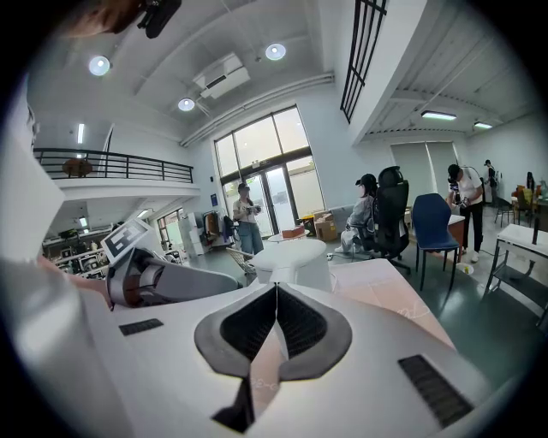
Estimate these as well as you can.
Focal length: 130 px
need distance point (x=330, y=225) to point (x=329, y=115)
I need it in cm. Roughly is fine. Don't use digits.
three hundred forty-two centimetres
Which has the lower depth value, point (x=330, y=225) or point (x=286, y=133)?
point (x=330, y=225)
Distance, point (x=286, y=133) to point (x=304, y=145)? I need it in cm. Roughly is fine. Don't use digits.
seventy-six centimetres
Point (x=318, y=229) from point (x=181, y=205), distance? I need it in cm. Roughly is fine. Don't use digits.
five hundred seventy-four centimetres
Relative to the camera, is point (x=318, y=229) nearer than point (x=304, y=145)? Write 1 for yes and 0 for no.
1
How far into the scene is point (x=204, y=129), counting from the camera? I need it in cm. Roughly is fine. Don't use digits.
four hundred five centimetres
